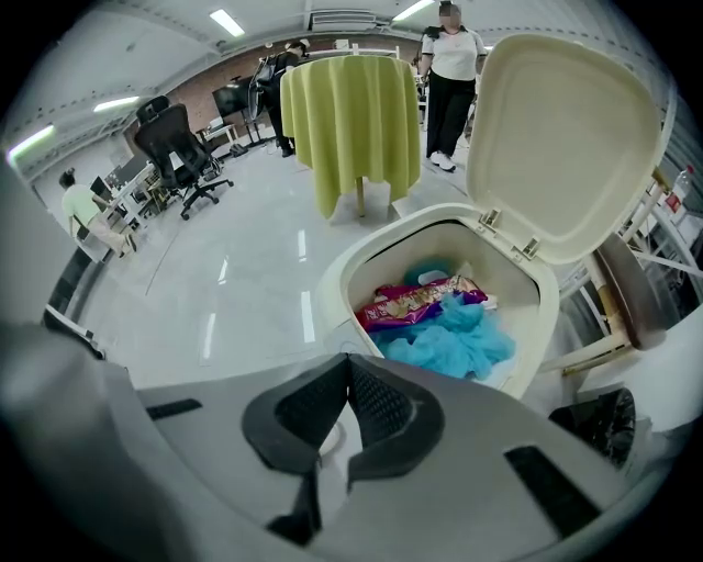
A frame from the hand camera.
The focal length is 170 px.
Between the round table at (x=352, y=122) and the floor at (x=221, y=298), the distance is 944 millimetres.
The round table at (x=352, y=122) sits 487 millimetres from the camera.
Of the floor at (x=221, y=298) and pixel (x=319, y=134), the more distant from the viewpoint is the floor at (x=221, y=298).
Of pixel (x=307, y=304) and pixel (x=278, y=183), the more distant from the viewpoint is pixel (x=278, y=183).
